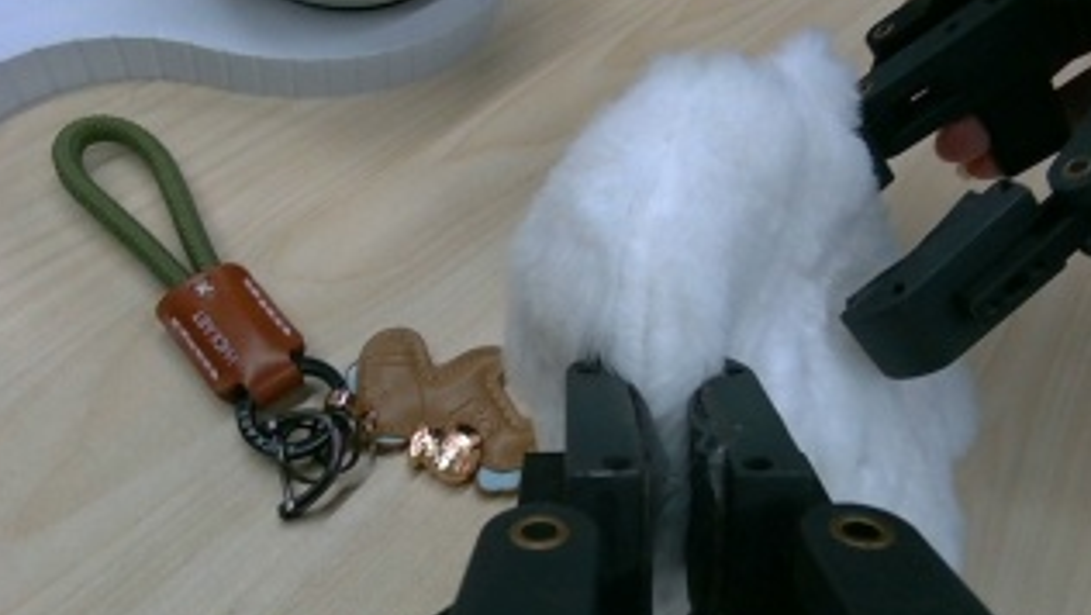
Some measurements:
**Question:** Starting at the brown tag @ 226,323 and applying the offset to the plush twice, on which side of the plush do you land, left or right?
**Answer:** right

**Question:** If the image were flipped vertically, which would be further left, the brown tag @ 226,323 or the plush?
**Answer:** the brown tag

